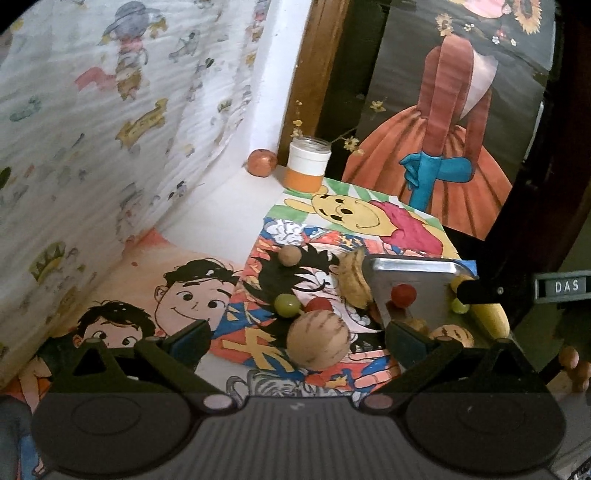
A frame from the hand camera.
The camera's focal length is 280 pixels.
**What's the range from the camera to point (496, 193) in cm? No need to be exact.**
77

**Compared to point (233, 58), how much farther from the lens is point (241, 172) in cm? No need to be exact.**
27

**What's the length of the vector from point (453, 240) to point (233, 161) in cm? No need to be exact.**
81

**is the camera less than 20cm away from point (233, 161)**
No.

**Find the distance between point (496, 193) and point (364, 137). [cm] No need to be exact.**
52

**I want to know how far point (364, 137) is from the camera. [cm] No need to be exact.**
77

